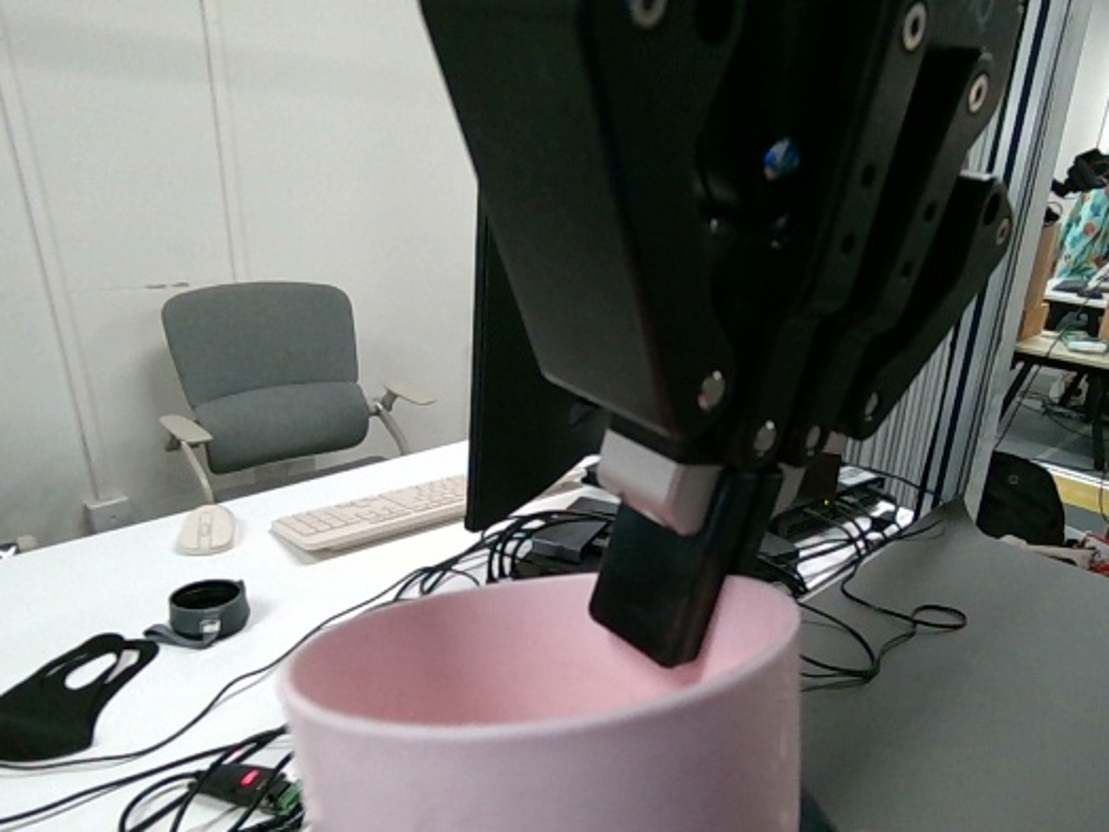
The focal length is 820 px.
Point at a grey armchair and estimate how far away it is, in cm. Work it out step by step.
Pixel: (263, 349)
Opposite edges: (265, 283), (309, 455)
Size in the image = √((309 − 265)² + (455 − 283)²) = 178 px
Physical size ≈ 43.2 cm
Distance from the camera = focal length × physical size / size in the image = 820 × 43.2 / 178 = 199.0 cm
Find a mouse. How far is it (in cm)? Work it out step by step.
Pixel: (206, 529)
Opposite edges: (181, 530), (236, 530)
Size in the image = 236 − 181 = 55 px
Physical size ≈ 6.7 cm
Distance from the camera = focal length × physical size / size in the image = 820 × 6.7 / 55 = 99.9 cm
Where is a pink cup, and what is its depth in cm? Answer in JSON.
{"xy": [556, 820], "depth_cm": 8.5}
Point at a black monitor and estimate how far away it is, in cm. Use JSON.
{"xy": [533, 431], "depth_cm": 82.2}
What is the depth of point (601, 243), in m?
0.106
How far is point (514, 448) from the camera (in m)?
0.791
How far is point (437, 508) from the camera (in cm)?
113.8
